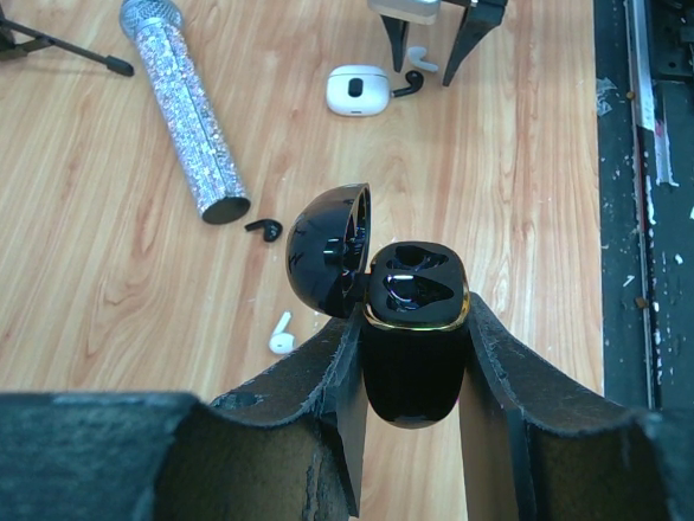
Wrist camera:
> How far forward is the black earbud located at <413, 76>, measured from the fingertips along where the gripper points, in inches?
12.6in
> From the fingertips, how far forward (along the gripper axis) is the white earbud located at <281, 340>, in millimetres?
95mm
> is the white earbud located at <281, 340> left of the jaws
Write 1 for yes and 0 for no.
1
